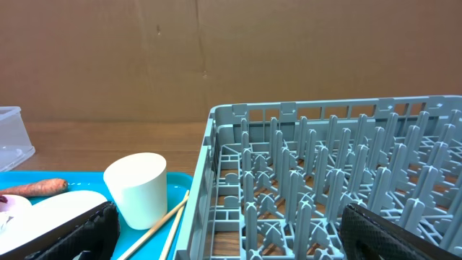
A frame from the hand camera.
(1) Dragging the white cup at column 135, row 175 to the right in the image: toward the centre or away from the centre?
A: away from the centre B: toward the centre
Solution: B: toward the centre
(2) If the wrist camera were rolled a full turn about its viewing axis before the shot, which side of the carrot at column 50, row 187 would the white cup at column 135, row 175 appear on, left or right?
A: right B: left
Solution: A: right
